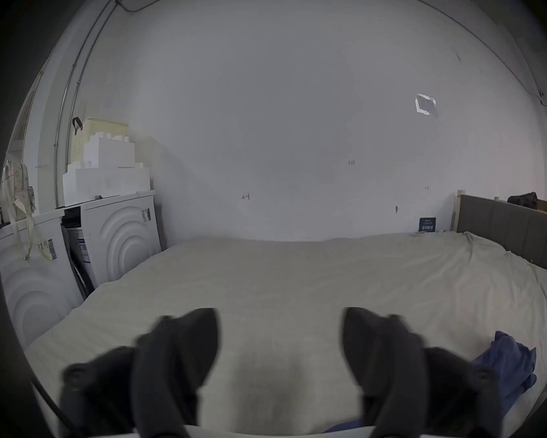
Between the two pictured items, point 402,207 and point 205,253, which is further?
point 402,207

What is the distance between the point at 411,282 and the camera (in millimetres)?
503

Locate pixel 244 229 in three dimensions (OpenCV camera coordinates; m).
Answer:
(-0.180, 0.064, 1.156)

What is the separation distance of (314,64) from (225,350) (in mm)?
1452

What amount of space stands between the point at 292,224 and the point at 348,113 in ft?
2.57

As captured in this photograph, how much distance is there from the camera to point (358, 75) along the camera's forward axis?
90.3cm

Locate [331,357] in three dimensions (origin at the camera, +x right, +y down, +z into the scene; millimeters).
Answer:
(114, 278, 291)

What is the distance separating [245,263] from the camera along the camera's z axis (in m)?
0.77

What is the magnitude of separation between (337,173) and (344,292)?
0.75 metres

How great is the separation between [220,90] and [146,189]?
2.624 ft

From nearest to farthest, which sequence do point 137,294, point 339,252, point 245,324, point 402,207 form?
point 245,324 → point 137,294 → point 339,252 → point 402,207

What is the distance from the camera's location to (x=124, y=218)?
76.4 centimetres

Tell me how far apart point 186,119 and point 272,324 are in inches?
49.80

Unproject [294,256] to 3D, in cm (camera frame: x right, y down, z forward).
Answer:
(9.6, 17.1, 84.2)

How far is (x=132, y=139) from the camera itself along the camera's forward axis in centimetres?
109.2

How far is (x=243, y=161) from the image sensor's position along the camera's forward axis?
1.08 meters

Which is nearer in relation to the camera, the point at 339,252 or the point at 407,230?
the point at 339,252

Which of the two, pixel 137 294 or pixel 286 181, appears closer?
pixel 137 294

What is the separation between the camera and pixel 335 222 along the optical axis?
110.1 centimetres

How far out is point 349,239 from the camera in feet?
3.38

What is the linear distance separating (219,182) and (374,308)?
1042mm

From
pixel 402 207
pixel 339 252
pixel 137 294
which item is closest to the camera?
pixel 137 294

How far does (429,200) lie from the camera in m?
1.03
